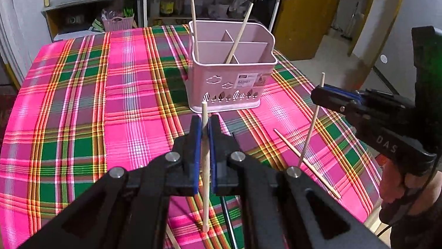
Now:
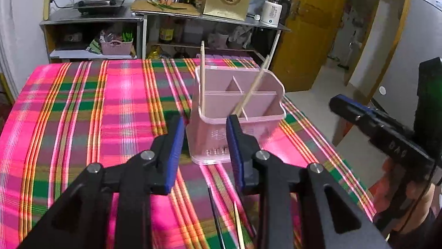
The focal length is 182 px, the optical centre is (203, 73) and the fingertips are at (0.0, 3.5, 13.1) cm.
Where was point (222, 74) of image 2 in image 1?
[214, 27]
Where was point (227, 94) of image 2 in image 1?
[219, 43]
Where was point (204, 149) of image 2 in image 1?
[200, 96]
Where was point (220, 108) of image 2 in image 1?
[213, 55]
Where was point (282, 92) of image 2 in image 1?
[273, 43]
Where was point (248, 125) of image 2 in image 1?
[240, 70]
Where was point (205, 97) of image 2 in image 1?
[198, 45]
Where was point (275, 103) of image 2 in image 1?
[267, 52]
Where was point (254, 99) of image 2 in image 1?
[245, 48]
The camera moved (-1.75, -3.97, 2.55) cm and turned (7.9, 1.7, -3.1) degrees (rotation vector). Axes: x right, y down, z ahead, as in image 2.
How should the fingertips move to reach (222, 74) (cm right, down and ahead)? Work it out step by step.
Same point in image 1: (214, 27)
Lens distortion: small
Corrected for the turn = (214, 27) rotated by (-7.9, -1.7, 3.1) degrees = (210, 53)
Shift in y = 53 - 74 = -21 px
Pixels from centre = 53 - 73 = -20 px
Depth = (focal length · move down - pixels from centre · move ahead) / shift = (182 · (-3.97) - (-20) · 2.55) / (-21) = (-722.54 - (-51)) / (-21) = -671.54 / (-21) = 32.0 cm
Right of the camera ≈ 3.2 cm
Down from the camera ≈ 0.3 cm
From the fingertips = (right, down, depth) - fingertips = (3.2, 0.3, 32.0) - (0.0, 3.5, 13.1) = (3.2, -3.2, 18.9) cm
Between the fingers? no
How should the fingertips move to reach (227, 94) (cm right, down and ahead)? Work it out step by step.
Same point in image 1: (219, 43)
Lens distortion: small
Corrected for the turn = (219, 43) rotated by (-7.9, -1.7, 3.1) degrees = (214, 69)
Shift in y = 69 - 94 = -25 px
Pixels from centre = 69 - 73 = -4 px
Depth = (focal length · move down - pixels from centre · move ahead) / shift = (182 · (-3.97) - (-4) · 2.55) / (-25) = (-722.54 - (-10.2)) / (-25) = -712.34 / (-25) = 28.5 cm
Right of the camera = (x - centre x) · depth / focal length = (227 - 203) · 28.5 / 182 = 3.8 cm
Down from the camera = (y - centre y) · depth / focal length = (94 - 73) · 28.5 / 182 = 3.3 cm
From the fingertips = (right, down, depth) - fingertips = (3.8, 3.3, 28.5) - (0.0, 3.5, 13.1) = (3.8, -0.2, 15.4) cm
Between the fingers? no
